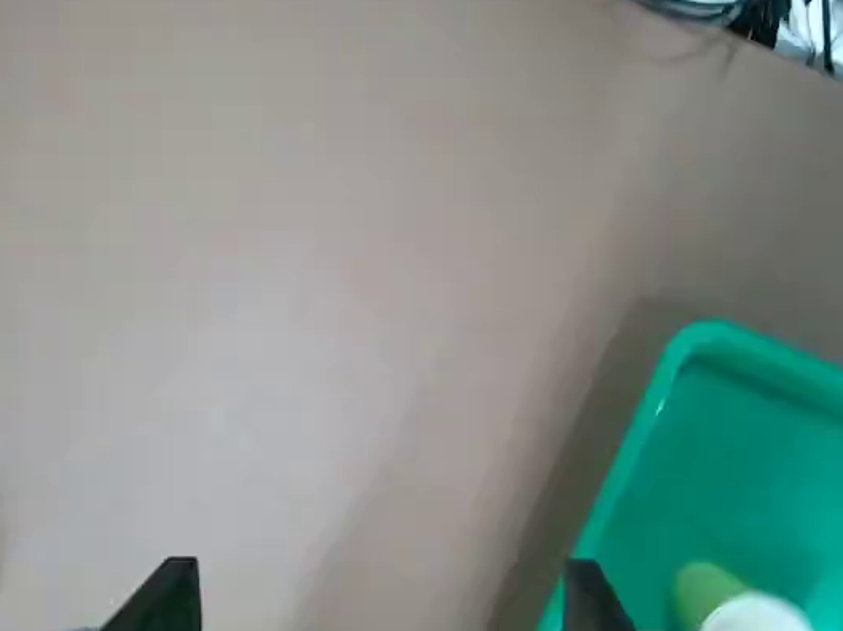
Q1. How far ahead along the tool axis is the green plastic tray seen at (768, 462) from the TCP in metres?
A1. 0.318 metres

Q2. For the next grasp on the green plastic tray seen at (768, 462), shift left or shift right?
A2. right

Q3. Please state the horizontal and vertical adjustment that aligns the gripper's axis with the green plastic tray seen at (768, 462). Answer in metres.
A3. 0.274 metres to the right; 0.063 metres down

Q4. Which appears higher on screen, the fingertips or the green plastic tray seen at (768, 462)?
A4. the green plastic tray seen at (768, 462)

